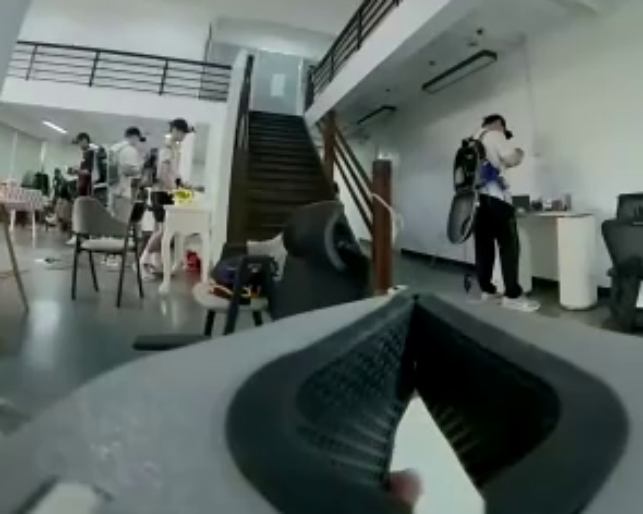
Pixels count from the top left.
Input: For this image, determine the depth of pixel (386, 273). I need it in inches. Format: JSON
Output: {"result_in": 129.8}
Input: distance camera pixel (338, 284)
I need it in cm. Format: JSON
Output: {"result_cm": 86.7}
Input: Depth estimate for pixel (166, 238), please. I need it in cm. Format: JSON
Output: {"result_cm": 301.0}
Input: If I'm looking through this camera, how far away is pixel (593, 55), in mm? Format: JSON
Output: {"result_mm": 1770}
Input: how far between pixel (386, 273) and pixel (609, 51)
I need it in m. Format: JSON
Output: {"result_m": 2.914}
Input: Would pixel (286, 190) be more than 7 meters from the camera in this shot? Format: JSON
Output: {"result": false}
